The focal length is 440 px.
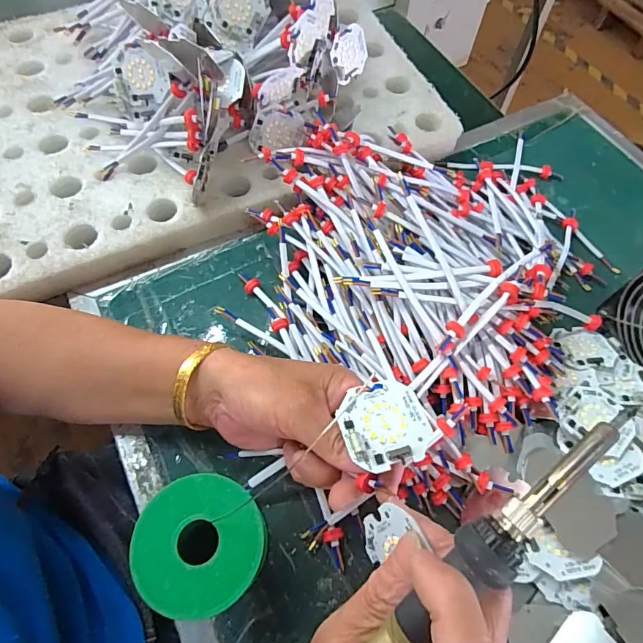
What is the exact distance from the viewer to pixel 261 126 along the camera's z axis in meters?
0.40

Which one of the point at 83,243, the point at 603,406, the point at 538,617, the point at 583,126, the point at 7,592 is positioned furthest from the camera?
the point at 583,126

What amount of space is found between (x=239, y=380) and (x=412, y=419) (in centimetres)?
10.0

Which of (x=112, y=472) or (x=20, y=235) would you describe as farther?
(x=112, y=472)

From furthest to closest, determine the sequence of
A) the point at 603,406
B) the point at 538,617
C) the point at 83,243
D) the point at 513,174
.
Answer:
the point at 513,174, the point at 83,243, the point at 603,406, the point at 538,617

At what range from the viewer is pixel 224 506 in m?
0.24

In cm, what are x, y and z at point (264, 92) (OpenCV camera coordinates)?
(-4.9, -19.7, 37.1)

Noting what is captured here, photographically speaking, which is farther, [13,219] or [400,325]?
[13,219]

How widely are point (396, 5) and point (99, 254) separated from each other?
52.8 centimetres

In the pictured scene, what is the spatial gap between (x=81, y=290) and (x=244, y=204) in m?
0.16

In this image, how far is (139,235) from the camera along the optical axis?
0.38 m

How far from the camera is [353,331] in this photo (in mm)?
341

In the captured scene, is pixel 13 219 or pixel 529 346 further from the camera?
pixel 13 219

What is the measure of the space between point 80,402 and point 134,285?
127 millimetres

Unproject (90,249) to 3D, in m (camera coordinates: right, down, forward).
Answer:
(-0.196, -0.062, 0.369)

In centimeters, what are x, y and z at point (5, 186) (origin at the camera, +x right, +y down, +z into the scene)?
(-28.5, -12.2, 39.2)

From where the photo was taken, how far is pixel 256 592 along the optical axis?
0.28 metres

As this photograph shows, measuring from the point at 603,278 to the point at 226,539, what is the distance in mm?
387

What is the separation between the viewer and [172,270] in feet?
1.29

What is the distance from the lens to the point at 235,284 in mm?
390

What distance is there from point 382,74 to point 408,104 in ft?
0.17

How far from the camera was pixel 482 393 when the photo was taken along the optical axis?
12.51 inches

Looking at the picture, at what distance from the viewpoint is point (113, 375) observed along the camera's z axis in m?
0.28
